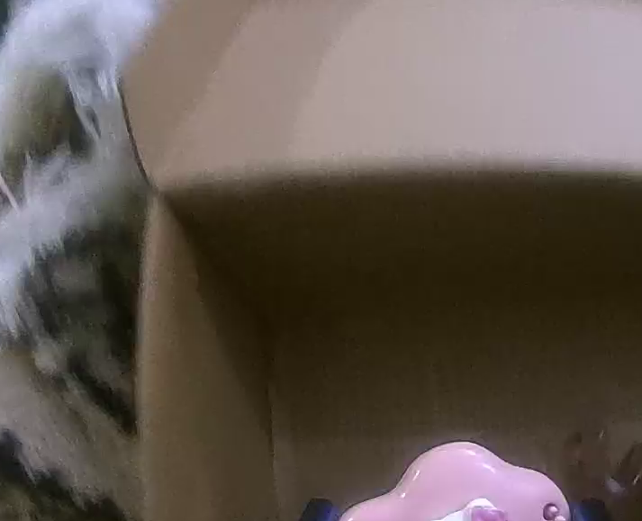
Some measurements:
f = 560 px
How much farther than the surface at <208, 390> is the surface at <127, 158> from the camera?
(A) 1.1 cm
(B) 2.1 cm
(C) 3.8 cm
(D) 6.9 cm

C

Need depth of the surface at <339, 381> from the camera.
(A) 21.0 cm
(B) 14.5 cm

A

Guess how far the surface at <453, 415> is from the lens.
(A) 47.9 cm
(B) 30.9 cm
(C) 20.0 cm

C

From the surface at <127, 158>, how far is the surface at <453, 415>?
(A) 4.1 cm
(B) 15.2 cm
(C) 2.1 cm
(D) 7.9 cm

B

